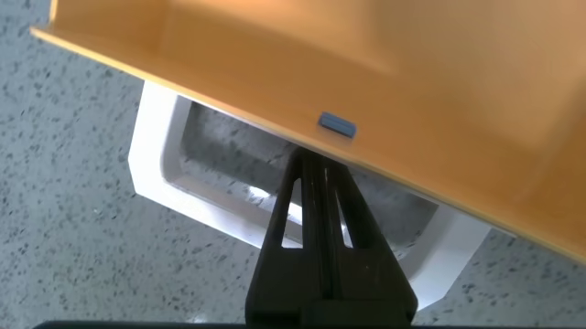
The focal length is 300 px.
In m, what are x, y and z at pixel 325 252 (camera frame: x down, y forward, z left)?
(0.023, 0.080, -0.009)

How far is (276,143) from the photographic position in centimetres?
15.8

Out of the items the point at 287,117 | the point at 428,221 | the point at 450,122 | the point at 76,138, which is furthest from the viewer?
the point at 76,138

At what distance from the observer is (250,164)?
16.3 centimetres

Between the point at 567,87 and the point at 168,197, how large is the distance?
0.177 metres

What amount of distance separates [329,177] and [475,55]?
0.277ft

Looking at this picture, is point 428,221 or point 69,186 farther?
point 69,186

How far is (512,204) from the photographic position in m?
0.126

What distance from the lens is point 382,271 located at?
0.245 feet

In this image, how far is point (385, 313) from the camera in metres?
0.062

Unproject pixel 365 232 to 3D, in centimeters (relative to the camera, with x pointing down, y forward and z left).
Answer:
(1.9, 8.8, -2.2)

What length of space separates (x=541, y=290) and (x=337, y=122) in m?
0.145

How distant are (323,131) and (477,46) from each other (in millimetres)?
77

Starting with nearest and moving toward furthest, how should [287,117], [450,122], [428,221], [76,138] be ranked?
[287,117], [450,122], [428,221], [76,138]

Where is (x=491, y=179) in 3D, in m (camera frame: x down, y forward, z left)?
(0.005, 0.131, -0.089)

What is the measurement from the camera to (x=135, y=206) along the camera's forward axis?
0.181m

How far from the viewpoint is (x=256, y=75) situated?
13.6cm

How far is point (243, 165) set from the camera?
164 mm

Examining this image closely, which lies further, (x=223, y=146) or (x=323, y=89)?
(x=223, y=146)

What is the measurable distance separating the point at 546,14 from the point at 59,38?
0.181m

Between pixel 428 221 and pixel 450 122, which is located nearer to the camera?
pixel 450 122

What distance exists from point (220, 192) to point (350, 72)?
0.270 ft

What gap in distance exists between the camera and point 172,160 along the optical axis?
140 millimetres
